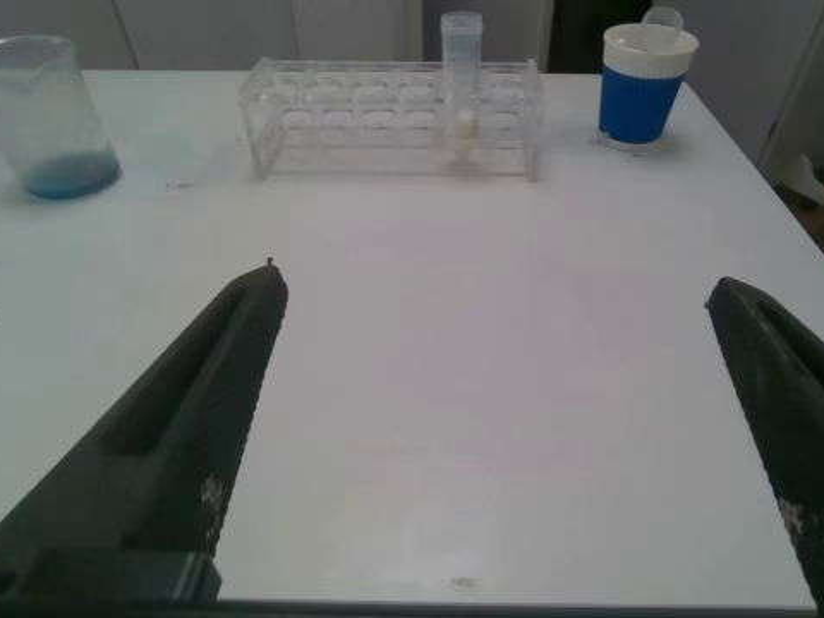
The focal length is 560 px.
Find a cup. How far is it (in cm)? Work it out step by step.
Pixel: (644, 74)
Opposite edges: (603, 83), (678, 88)
Size in the image = sqrt((678 - 603)**2 + (88 - 83)**2) = 75 px
True size ~ 6.3 cm
Depth = focal length * true size / size in the image = 560 * 6.3 / 75 = 47.0 cm
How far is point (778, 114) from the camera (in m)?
1.475
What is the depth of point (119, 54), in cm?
131.1
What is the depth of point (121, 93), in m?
0.602
